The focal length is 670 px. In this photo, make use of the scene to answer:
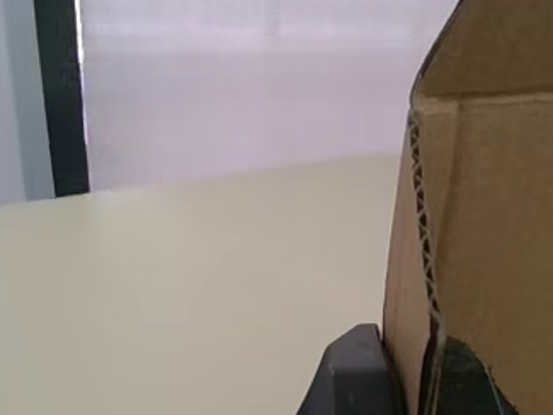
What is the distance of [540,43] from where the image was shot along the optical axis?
0.08 metres

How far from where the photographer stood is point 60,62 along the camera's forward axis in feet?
2.20

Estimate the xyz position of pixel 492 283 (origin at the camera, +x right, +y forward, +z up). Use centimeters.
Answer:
(3.2, 9.7, -1.1)

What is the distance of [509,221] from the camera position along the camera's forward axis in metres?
0.09

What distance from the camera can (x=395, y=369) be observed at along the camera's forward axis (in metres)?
0.07

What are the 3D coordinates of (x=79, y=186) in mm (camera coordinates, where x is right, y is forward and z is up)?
(-205, 729, 20)

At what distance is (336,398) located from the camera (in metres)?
0.07

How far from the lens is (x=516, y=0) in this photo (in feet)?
0.23

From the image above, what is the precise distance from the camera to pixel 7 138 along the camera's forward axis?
679 millimetres

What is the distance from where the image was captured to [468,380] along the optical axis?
7.0cm

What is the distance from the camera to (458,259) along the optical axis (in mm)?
91
